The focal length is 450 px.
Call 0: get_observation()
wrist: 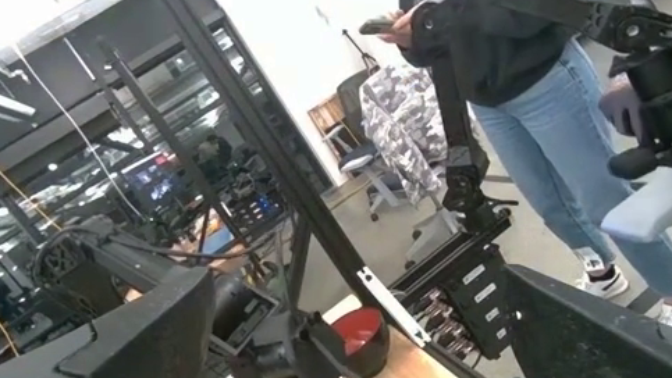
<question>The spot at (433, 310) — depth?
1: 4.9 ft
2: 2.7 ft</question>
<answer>2</answer>
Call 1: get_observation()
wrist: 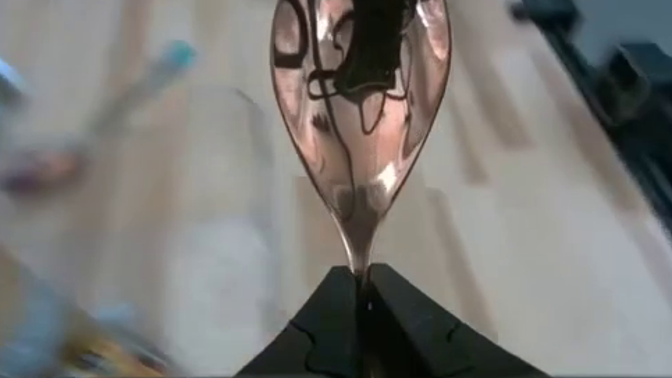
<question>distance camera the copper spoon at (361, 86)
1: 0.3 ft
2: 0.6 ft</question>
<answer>1</answer>
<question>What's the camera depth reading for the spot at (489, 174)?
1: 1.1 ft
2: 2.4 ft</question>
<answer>1</answer>
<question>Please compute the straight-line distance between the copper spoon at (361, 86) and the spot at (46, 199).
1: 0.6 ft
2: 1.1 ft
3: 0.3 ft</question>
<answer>2</answer>
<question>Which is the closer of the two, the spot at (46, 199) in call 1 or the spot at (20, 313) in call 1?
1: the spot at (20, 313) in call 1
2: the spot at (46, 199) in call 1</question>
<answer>1</answer>
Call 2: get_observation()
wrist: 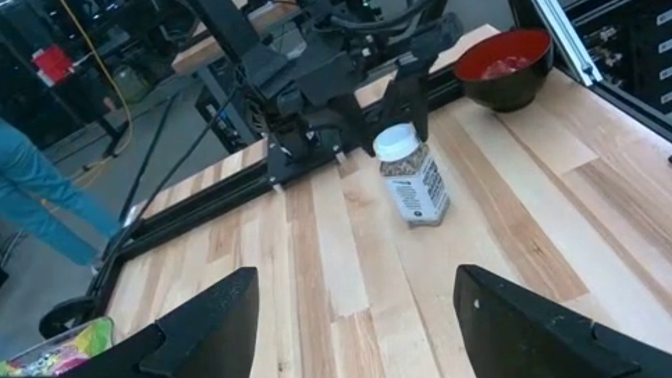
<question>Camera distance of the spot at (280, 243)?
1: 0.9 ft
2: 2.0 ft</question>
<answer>2</answer>
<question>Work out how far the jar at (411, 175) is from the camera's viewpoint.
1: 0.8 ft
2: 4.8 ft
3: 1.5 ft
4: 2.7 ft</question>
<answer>3</answer>
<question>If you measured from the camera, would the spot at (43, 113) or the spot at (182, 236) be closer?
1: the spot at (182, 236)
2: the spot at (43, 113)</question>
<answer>1</answer>
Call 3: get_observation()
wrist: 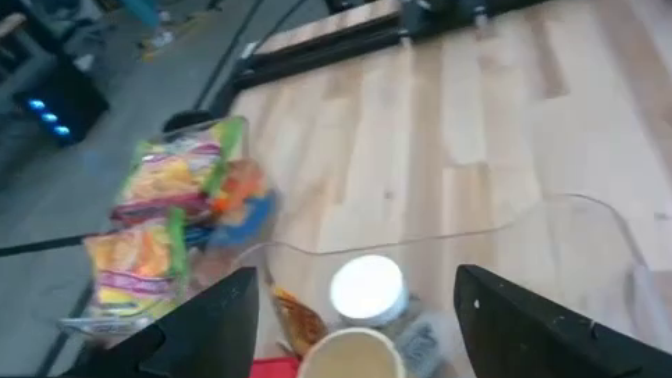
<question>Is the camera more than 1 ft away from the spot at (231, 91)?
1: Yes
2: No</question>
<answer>1</answer>
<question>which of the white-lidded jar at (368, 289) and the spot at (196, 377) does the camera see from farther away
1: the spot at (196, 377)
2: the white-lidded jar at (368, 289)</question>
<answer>2</answer>
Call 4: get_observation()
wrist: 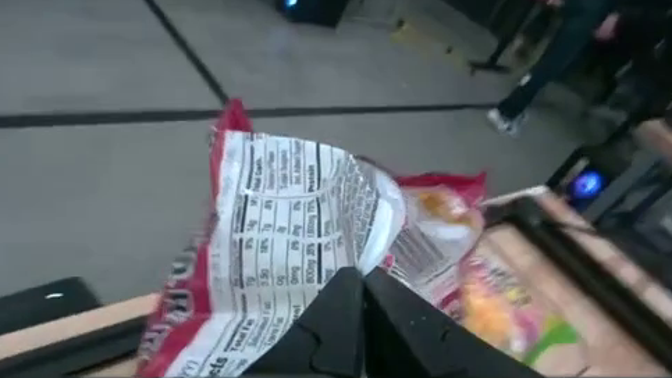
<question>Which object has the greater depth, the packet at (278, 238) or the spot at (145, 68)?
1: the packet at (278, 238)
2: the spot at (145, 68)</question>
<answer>2</answer>
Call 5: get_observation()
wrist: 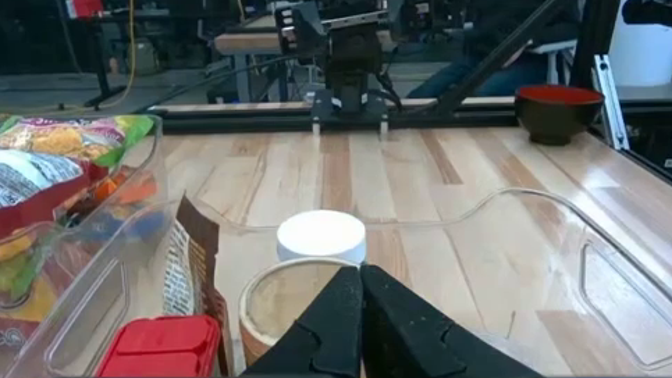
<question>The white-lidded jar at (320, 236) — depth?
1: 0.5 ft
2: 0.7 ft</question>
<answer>2</answer>
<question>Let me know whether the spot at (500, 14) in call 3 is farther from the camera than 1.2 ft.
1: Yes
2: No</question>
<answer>1</answer>
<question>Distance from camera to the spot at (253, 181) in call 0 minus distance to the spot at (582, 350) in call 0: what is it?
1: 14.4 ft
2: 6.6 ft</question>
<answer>2</answer>
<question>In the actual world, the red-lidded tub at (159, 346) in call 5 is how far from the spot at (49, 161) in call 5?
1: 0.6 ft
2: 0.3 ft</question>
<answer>1</answer>
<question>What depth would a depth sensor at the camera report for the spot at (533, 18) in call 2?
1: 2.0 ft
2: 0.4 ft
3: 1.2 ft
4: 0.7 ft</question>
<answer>1</answer>
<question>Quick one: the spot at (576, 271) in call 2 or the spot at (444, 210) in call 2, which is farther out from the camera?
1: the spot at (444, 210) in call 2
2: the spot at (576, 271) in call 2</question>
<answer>1</answer>
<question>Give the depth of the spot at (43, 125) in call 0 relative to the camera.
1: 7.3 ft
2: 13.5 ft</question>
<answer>2</answer>
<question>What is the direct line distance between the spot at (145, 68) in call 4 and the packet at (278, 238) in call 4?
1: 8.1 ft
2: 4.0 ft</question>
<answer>1</answer>
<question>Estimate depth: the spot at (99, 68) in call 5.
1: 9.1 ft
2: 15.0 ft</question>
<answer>2</answer>
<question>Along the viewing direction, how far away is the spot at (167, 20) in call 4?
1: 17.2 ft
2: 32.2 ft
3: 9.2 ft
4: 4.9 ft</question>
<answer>3</answer>
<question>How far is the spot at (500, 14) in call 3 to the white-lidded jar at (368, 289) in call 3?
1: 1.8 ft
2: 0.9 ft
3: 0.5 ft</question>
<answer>1</answer>
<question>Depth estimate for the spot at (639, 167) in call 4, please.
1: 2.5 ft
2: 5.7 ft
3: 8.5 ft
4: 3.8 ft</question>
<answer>2</answer>
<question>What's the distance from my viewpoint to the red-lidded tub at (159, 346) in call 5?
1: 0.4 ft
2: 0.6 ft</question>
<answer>2</answer>
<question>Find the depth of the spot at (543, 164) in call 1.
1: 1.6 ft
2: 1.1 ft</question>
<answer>2</answer>
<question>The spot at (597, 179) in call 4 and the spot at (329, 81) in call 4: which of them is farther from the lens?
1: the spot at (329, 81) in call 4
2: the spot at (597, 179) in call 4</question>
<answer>1</answer>
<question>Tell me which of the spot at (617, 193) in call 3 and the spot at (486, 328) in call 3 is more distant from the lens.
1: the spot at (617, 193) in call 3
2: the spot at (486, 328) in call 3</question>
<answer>1</answer>
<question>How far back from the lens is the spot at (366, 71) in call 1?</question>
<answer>0.3 ft</answer>
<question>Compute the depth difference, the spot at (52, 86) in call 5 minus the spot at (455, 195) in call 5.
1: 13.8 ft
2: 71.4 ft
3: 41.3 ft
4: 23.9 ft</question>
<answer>1</answer>
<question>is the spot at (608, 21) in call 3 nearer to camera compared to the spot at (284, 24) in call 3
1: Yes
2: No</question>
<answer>1</answer>
